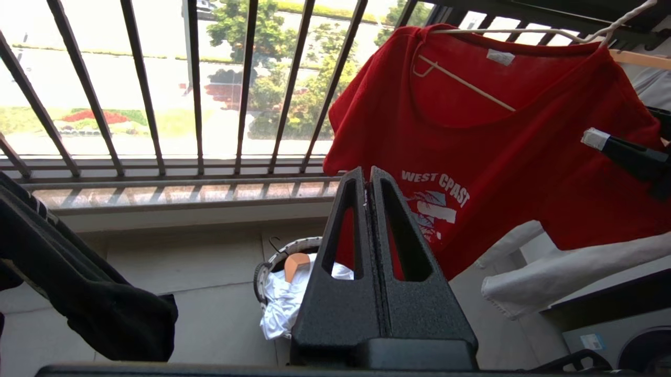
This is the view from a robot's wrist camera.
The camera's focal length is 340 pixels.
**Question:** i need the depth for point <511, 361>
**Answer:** 1.48 metres

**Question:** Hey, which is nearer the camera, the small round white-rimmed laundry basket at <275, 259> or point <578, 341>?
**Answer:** the small round white-rimmed laundry basket at <275, 259>

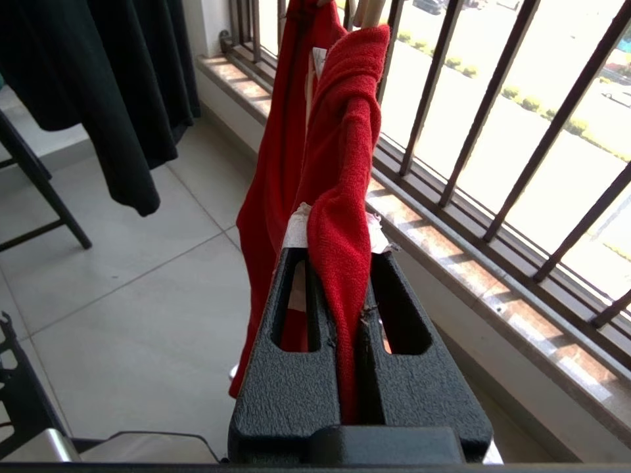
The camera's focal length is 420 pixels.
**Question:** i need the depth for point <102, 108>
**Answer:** 0.55 metres

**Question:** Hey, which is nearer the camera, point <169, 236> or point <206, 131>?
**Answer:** point <169, 236>

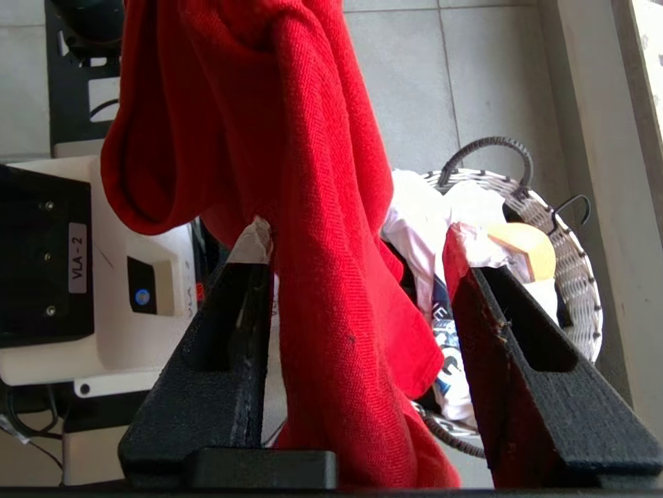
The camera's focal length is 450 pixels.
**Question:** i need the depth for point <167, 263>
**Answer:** 0.44 metres

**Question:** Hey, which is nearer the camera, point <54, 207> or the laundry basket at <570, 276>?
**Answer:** point <54, 207>

